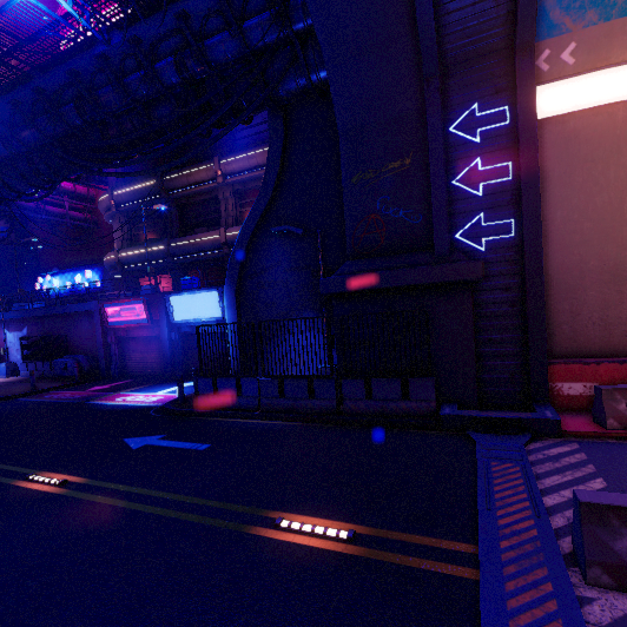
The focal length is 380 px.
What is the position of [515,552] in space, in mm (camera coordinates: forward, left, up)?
(4528, -2446, -2903)

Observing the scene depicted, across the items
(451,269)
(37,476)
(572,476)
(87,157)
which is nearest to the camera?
(572,476)

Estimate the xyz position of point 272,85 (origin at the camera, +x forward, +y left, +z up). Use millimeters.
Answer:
(12375, 1319, 7236)

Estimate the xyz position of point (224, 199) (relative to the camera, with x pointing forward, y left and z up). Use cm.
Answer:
(2609, 614, 774)

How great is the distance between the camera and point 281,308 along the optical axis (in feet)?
52.9

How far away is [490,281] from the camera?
1029 cm

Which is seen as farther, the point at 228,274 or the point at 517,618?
the point at 228,274

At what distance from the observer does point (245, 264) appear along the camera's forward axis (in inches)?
658

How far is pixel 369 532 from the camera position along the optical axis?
5.22m

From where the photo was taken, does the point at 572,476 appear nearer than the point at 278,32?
Yes

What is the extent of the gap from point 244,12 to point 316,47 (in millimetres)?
2274

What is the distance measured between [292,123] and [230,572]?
15.6m

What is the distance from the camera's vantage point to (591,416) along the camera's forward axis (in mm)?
9234

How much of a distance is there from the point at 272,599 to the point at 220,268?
80.5 feet

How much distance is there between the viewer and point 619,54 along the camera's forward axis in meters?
9.51

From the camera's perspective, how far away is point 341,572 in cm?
443

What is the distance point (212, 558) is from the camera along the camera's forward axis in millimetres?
4815

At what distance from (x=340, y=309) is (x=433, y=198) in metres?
3.99

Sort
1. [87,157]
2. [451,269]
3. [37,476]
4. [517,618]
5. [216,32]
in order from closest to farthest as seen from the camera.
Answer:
[517,618] < [37,476] < [451,269] < [216,32] < [87,157]

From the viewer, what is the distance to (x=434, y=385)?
9.87 meters

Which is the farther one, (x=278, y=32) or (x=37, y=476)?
(x=278, y=32)

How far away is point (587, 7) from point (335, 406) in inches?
444

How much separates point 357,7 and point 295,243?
7771mm
